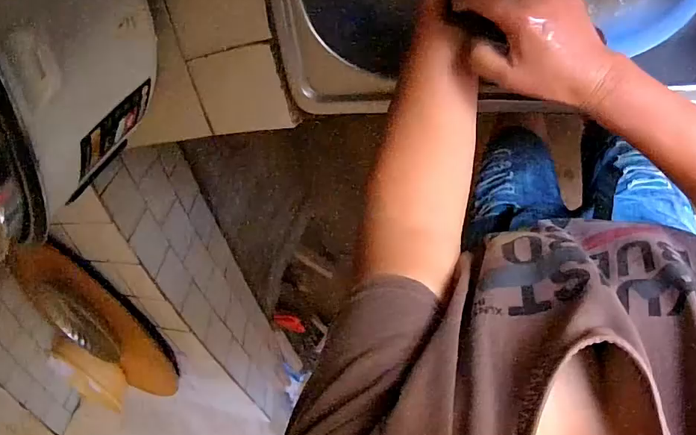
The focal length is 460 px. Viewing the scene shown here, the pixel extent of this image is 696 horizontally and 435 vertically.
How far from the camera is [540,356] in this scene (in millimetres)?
239

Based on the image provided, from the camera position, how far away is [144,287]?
824 mm

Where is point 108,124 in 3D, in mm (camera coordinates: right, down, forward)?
(-246, -87, 411)

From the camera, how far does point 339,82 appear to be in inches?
17.99

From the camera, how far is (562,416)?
8.51 inches

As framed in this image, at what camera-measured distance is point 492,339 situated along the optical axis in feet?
0.837

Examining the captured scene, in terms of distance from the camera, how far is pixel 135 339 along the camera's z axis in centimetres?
94.8

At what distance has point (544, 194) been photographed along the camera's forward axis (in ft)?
2.228

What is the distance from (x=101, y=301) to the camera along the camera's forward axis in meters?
0.898

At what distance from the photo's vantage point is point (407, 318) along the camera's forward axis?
11.00 inches
